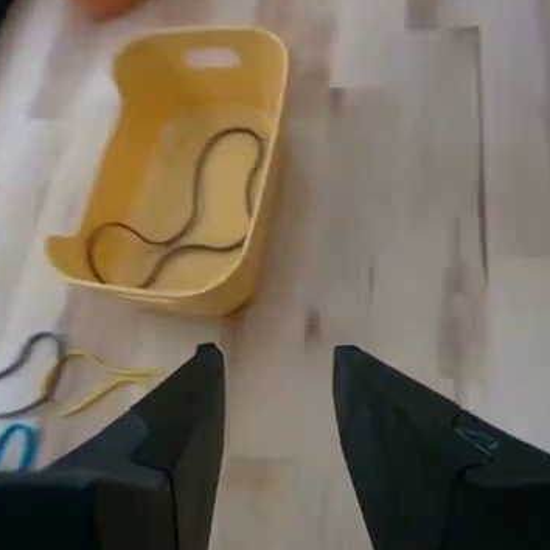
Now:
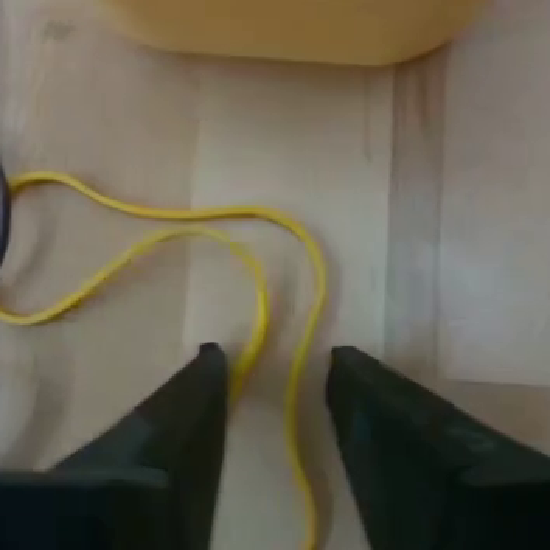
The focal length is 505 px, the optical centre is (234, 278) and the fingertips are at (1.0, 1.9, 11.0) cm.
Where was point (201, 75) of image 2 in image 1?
[147, 318]
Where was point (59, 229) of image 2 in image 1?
[81, 375]
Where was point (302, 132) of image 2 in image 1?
[183, 341]
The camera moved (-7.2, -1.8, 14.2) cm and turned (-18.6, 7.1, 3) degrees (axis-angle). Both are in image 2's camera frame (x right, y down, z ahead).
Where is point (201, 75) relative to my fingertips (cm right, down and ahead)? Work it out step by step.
In image 1: (147, 318)
Lens distortion: small
Corrected for the turn = (147, 318) rotated by (18.6, -7.1, -3) degrees = (75, 157)
Shift in x = 75 - 201 = -126 px
Pixels from centre = 75 - 234 = -159 px
Depth = (focal length × move right - pixels from centre × move ahead) / shift = (505 × (-7.2) - (-159) × 14.2) / (-126) = (-3636 - (-2257.8)) / (-126) = -1378.2 / (-126) = 10.9 cm
Right of the camera = (x - centre x) × depth / focal length = (201 - 234) × 10.9 / 505 = -0.7 cm
Down from the camera = (y - centre y) × depth / focal length = (75 - 278) × 10.9 / 505 = -4.4 cm
From the fingertips = (right, down, depth) - fingertips = (-0.7, -4.4, 10.9) - (1.0, 1.9, 11.0) = (-1.7, -6.3, -0.1) cm
If I closed now, would that point be between the fingertips? no
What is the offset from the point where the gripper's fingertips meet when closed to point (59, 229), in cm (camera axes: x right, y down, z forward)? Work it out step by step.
In image 1: (81, 375)
Lens distortion: small
Corrected for the turn = (81, 375) rotated by (18.6, -7.1, -3) degrees = (13, 220)
Shift in x = 13 - 59 = -46 px
Pixels from centre = 13 - 234 = -221 px
Depth = (focal length × move right - pixels from centre × move ahead) / shift = (505 × (-7.2) - (-221) × 14.2) / (-46) = (-3636 - (-3138.2)) / (-46) = -497.8 / (-46) = 10.8 cm
Right of the camera = (x - centre x) × depth / focal length = (59 - 234) × 10.8 / 505 = -3.7 cm
Down from the camera = (y - centre y) × depth / focal length = (229 - 278) × 10.8 / 505 = -1.0 cm
From the fingertips = (right, down, depth) - fingertips = (-3.7, -1.0, 10.8) - (1.0, 1.9, 11.0) = (-4.7, -2.9, -0.2) cm
If I closed now, would that point be between the fingertips? no
